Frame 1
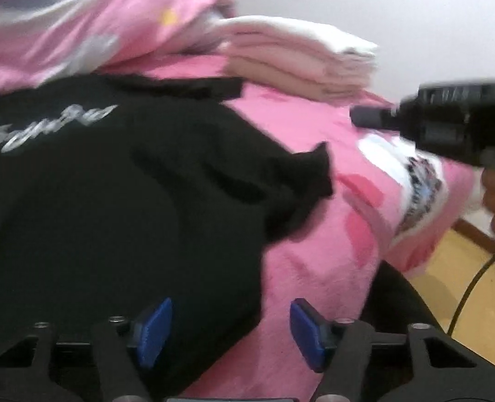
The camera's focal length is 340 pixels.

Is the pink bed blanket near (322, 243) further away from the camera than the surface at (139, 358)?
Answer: yes
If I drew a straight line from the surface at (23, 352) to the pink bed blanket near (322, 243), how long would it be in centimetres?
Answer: 18.7
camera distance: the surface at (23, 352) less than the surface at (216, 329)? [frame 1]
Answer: yes
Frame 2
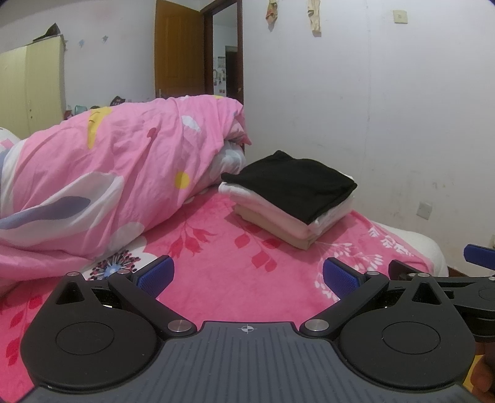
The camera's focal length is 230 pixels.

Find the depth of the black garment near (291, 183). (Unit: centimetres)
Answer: 49.1
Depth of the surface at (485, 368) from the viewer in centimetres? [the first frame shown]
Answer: 6.1
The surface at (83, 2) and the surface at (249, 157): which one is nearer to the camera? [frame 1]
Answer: surface at (249, 157)
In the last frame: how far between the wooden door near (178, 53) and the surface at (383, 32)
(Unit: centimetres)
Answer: 175.2
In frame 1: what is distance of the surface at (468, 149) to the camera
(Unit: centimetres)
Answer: 20.7
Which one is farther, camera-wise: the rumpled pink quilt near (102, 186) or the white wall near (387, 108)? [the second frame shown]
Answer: white wall
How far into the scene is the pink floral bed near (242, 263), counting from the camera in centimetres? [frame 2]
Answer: 45.8
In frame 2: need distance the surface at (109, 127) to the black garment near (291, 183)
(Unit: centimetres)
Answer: 43.8
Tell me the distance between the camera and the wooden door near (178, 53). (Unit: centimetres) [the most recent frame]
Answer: 176.1
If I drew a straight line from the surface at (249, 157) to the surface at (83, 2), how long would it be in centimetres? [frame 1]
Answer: 42.9
